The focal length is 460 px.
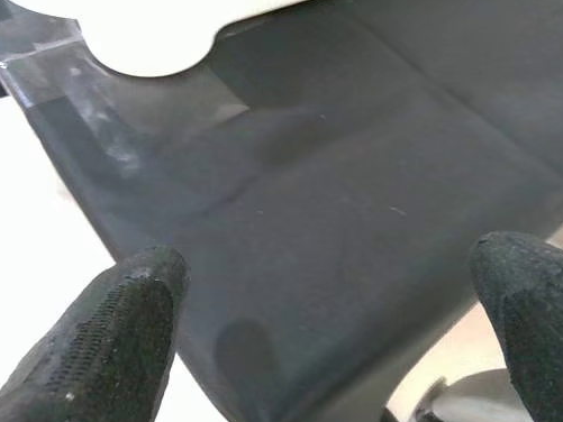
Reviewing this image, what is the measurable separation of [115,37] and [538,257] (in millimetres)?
250

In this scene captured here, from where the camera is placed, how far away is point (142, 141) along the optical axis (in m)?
0.25

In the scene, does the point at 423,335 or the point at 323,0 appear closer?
the point at 423,335

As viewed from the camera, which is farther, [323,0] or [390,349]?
[323,0]

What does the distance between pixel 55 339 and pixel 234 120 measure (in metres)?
0.20

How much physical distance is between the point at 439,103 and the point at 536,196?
0.08m

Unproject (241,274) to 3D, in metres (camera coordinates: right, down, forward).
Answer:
(-0.018, 0.029, 0.207)

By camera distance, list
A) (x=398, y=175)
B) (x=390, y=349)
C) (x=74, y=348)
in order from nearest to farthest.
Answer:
(x=74, y=348) → (x=390, y=349) → (x=398, y=175)

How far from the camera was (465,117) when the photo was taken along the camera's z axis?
26.6cm

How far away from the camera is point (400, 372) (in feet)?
0.64

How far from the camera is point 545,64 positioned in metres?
0.29

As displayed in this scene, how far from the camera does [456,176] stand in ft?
0.79

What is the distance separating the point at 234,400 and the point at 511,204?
167 mm

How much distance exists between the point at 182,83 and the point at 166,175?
0.07 metres

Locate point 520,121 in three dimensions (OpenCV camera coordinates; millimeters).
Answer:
(144, -54, 264)

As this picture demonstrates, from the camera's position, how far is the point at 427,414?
1.598 ft

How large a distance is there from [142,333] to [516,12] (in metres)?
0.36

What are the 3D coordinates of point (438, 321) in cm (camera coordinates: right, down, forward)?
(7.0, 4.9, 19.7)

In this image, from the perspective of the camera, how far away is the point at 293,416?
17.7cm

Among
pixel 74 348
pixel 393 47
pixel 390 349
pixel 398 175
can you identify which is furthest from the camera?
pixel 393 47

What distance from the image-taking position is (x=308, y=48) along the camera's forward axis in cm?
29.4

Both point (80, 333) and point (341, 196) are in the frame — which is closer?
point (80, 333)

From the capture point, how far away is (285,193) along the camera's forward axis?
0.23 m
